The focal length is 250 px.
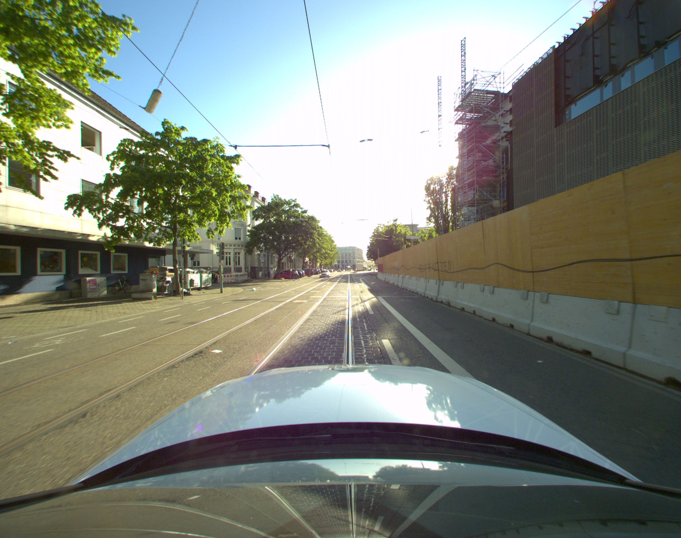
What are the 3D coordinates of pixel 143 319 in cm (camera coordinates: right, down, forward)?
(-651, 166, 821)

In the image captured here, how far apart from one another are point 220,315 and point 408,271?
1363cm

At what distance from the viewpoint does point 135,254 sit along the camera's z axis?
18030 mm

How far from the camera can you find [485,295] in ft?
26.2

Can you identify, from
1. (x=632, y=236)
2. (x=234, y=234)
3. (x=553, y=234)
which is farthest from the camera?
(x=234, y=234)

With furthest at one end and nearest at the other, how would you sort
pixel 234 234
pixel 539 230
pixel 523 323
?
pixel 234 234 > pixel 523 323 > pixel 539 230

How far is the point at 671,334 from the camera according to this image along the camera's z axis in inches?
133

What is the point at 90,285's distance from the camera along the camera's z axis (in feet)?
47.5

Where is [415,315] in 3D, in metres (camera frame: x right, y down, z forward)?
(2.23, 1.50, 8.07)

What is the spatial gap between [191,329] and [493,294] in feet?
27.4

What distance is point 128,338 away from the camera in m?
5.72

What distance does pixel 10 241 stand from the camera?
11289mm

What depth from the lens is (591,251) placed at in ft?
14.8

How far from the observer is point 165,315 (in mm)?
8857

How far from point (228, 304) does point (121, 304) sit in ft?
16.8

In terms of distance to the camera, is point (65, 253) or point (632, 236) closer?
point (632, 236)

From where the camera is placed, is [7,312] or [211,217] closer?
[7,312]

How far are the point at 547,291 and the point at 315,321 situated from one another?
221 inches

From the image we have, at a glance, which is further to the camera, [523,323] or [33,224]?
[33,224]

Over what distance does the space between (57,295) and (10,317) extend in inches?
238

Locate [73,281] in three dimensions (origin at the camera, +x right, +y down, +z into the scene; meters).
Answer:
(-14.87, 0.76, 13.94)

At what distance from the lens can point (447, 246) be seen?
10.7 metres

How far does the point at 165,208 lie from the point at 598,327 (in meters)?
16.4
